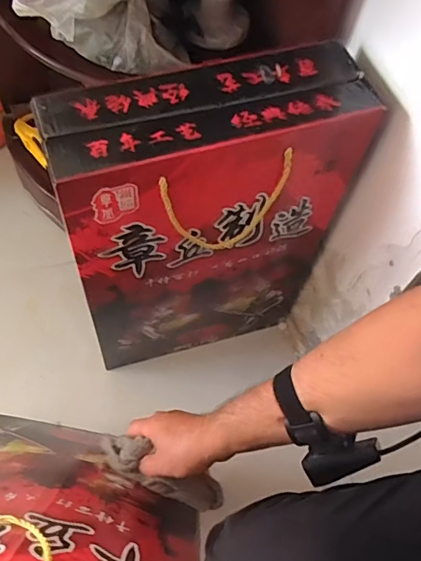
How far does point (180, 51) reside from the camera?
26.32 inches

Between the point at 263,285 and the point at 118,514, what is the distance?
431mm

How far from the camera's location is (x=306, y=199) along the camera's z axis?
0.602m

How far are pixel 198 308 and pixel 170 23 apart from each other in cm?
39.9

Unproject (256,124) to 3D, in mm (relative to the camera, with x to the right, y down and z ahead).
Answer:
(44, -154, 496)

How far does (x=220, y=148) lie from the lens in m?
0.477

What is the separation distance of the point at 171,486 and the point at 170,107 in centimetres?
42.1

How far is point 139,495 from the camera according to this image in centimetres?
50.0

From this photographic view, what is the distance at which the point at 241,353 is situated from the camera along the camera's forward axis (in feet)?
2.954

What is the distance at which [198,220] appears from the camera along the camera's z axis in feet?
1.820

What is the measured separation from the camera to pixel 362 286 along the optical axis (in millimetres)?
663

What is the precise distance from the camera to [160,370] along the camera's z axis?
85.4 cm

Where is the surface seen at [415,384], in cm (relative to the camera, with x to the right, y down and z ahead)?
(15.0, 7.8, 35.6)

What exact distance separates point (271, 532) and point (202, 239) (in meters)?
0.357

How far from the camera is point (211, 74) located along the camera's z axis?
52.4cm

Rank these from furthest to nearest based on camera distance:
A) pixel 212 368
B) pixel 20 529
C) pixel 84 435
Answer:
pixel 212 368 → pixel 84 435 → pixel 20 529

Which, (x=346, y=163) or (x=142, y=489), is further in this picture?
(x=346, y=163)

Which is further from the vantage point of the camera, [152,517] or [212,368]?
[212,368]

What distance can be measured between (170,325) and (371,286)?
0.998 feet

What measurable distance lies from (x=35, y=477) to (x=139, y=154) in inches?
13.76

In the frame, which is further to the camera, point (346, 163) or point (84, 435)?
point (84, 435)

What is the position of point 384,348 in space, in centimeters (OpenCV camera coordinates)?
(12.9, 5.3, 36.4)

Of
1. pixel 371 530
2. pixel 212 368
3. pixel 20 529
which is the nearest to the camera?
pixel 371 530
